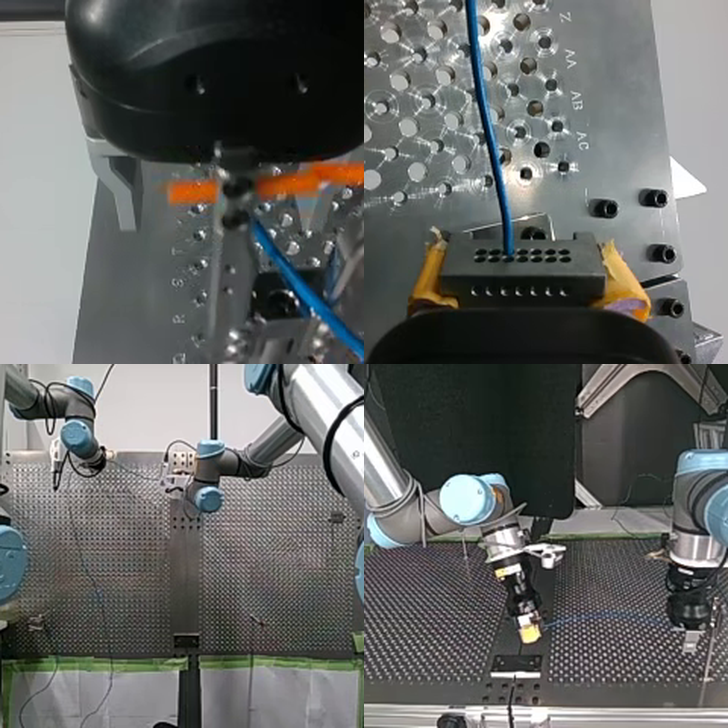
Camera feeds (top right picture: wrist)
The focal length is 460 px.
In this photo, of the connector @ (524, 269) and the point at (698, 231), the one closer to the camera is the connector @ (524, 269).
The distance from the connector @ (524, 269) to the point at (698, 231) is 22 cm.
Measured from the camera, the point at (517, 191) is 22 cm away.
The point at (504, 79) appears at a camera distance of 21 cm.
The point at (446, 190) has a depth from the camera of 20 cm.
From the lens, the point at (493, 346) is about 7 cm away.
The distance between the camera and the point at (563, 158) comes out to 23 cm.
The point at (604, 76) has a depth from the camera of 23 cm.
